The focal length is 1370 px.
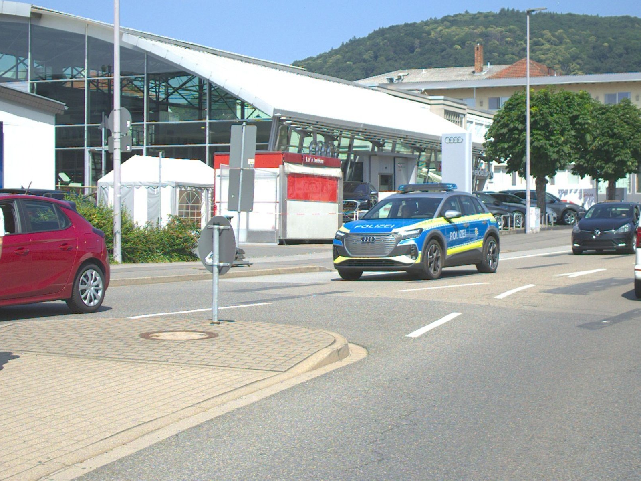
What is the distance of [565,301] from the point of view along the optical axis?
66.3 ft

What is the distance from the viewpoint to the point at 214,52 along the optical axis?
6146 cm

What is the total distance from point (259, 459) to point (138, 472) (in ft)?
2.56

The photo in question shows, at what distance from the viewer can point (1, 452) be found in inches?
318

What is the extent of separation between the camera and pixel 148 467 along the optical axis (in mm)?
7896

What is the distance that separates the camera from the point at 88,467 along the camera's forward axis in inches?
306

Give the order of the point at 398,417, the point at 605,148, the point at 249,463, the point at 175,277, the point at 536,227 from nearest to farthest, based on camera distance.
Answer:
the point at 249,463 < the point at 398,417 < the point at 175,277 < the point at 536,227 < the point at 605,148

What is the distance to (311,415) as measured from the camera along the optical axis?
31.8 ft

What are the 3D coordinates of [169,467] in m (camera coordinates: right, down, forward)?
(-0.87, 1.30, 7.87)

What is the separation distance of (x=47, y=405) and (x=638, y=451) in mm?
4072

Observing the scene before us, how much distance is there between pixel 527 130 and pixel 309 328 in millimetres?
47746

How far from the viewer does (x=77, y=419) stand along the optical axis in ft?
30.1

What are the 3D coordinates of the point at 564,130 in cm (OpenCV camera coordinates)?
(1062, -475, 5987)

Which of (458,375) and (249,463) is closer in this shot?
(249,463)

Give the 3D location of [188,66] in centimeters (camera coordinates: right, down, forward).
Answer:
(-548, -716, 5694)

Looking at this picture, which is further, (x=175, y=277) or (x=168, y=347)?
(x=175, y=277)

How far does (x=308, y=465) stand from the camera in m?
7.97

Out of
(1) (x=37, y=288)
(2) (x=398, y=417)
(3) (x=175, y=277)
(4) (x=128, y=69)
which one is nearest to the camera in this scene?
(2) (x=398, y=417)

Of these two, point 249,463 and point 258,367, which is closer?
point 249,463

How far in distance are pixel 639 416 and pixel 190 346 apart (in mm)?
4336

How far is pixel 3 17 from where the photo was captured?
60964 millimetres

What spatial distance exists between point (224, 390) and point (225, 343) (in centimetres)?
214

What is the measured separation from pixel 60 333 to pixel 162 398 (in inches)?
132
